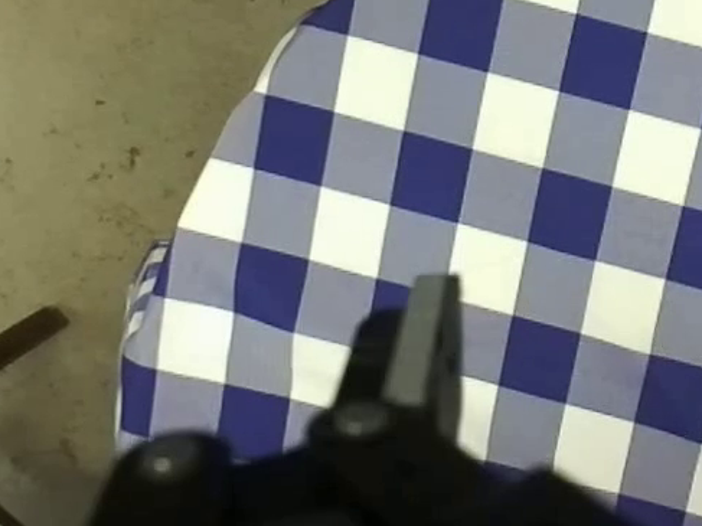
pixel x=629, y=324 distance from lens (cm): 59
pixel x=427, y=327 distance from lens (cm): 14
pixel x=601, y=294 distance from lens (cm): 59
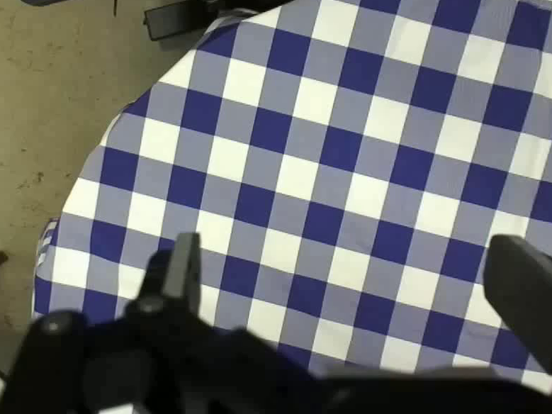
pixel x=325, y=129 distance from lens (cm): 59
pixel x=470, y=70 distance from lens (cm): 58
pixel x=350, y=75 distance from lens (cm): 58
